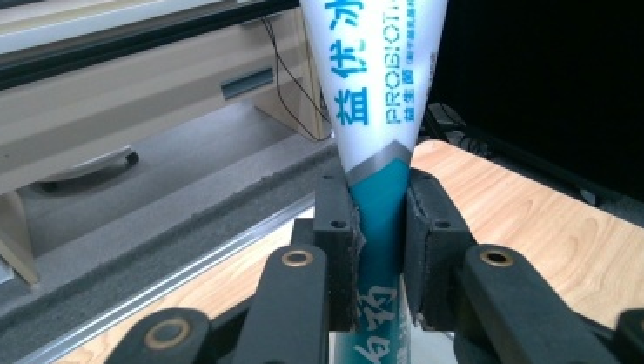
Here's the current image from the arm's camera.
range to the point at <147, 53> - 117.3 centimetres
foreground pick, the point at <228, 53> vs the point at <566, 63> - the point at <566, 63>
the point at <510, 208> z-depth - 43.8 centimetres
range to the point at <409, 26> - 8.0 centimetres
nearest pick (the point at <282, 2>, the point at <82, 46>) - the point at <82, 46>
